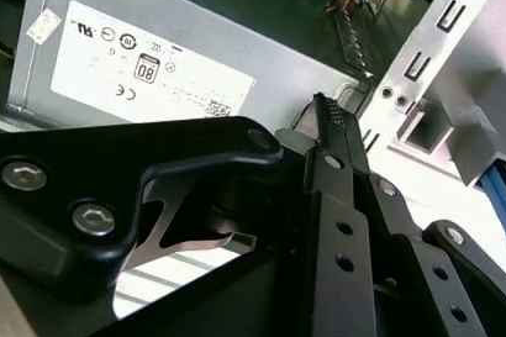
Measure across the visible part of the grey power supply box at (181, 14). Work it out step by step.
Real size ≈ 14.5 cm
Opposite edges: (25, 13), (329, 16)
Size in the image = √((329 - 25)² + (16 - 13)²) = 304 px
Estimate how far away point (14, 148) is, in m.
0.079
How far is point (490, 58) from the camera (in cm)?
35.9
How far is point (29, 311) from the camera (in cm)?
6.7
